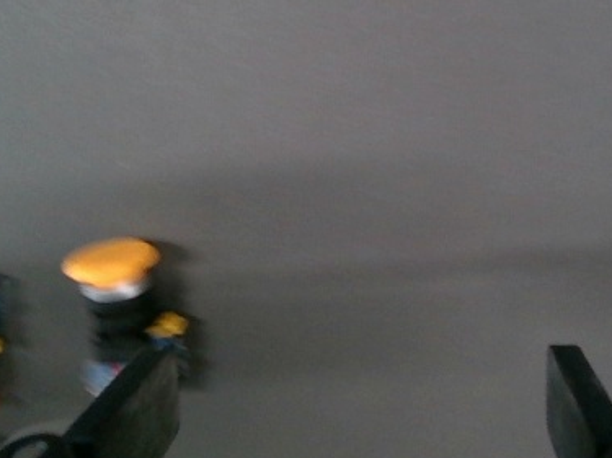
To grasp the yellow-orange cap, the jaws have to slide left.
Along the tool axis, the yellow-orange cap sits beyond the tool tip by 0.13 m.
